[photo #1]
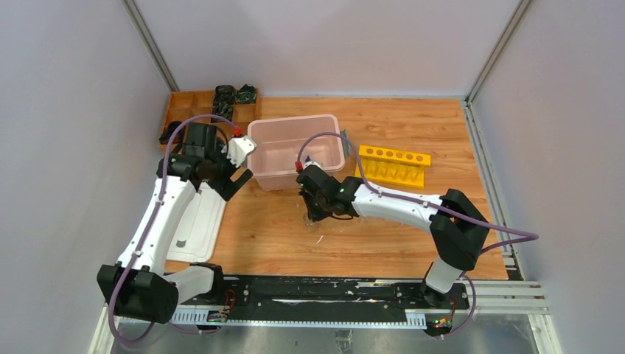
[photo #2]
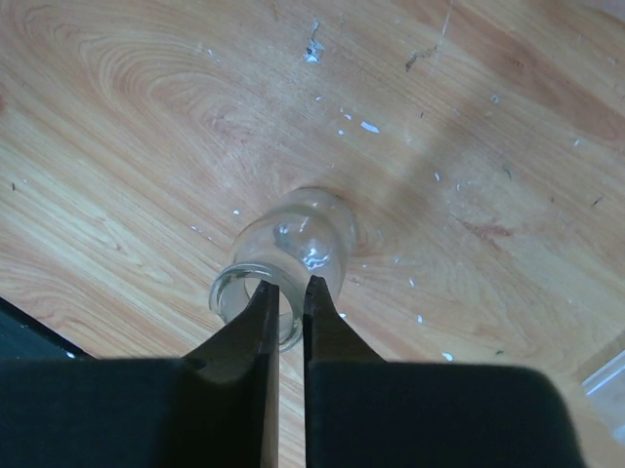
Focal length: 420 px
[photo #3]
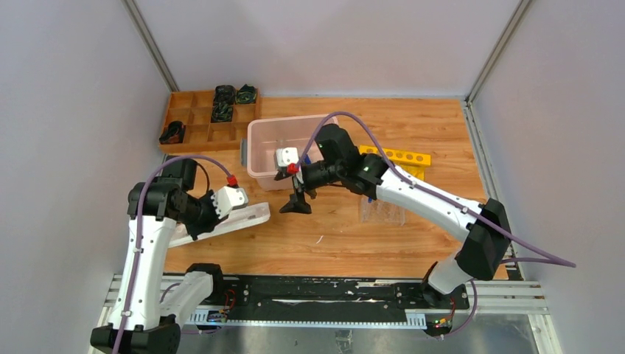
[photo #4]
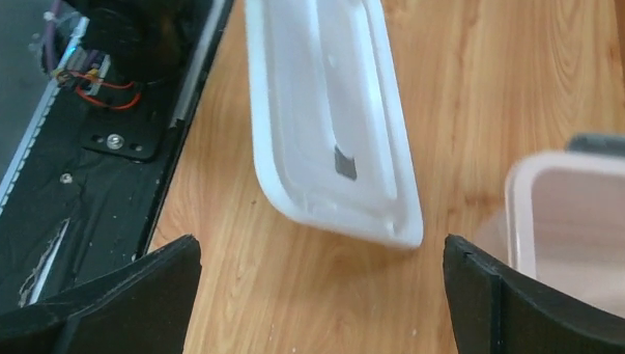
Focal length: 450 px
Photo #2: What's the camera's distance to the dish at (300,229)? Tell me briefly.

The dish at (300,229) is at a depth of 18.0 cm.

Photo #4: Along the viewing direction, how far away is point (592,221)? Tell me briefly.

Measured from the camera, point (592,221) is 33.9 cm away.

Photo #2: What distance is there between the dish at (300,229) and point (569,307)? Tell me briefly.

The estimated distance from point (569,307) to the dish at (300,229) is 13.7 cm.

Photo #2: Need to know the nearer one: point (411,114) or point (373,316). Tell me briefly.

Between point (411,114) and point (373,316), the one that comes first in depth is point (411,114).

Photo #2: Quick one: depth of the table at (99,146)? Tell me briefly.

The table at (99,146) sits 21.7 cm from the camera.

